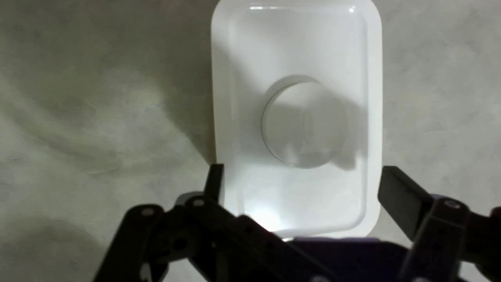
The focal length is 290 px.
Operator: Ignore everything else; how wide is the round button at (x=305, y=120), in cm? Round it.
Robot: I'd put it at 5cm.
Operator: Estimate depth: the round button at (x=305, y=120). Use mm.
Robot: I'd say 170mm.
